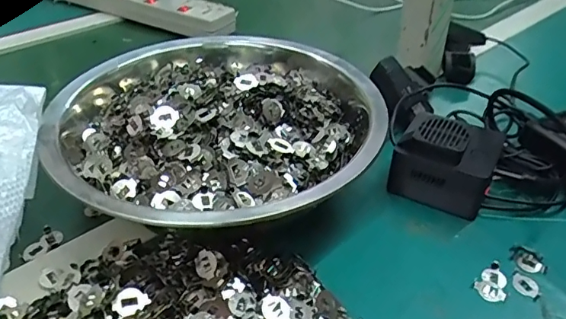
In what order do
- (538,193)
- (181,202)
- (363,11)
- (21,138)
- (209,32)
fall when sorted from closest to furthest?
(21,138) → (181,202) → (538,193) → (209,32) → (363,11)

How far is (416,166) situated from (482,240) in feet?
0.25

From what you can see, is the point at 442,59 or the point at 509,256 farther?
the point at 442,59

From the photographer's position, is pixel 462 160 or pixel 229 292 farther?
pixel 462 160

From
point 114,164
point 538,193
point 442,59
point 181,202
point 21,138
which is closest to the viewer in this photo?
point 21,138

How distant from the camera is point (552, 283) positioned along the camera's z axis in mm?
336

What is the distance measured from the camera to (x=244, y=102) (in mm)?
381

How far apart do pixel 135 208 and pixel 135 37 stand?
0.47 m

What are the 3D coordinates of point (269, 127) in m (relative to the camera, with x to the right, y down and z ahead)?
(-0.011, -0.025, 0.373)

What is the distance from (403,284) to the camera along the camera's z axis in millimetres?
337

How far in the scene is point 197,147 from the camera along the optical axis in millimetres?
343

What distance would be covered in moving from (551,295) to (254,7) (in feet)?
2.23

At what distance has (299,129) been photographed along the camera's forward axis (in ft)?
1.26

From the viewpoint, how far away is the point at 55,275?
1.106ft

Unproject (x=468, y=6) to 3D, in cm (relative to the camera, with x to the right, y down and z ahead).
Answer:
(37.0, -30.6, 96.6)

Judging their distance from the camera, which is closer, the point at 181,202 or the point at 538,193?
the point at 181,202

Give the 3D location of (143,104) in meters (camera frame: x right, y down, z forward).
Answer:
(-0.109, -0.043, 0.378)

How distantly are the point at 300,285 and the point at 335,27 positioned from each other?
58.5 cm

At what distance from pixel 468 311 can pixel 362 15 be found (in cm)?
54.6

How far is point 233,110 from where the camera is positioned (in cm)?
37.3

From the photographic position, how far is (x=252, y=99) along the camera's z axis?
1.272 feet

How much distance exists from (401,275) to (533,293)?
0.09 meters

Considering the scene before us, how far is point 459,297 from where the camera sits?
1.087 ft
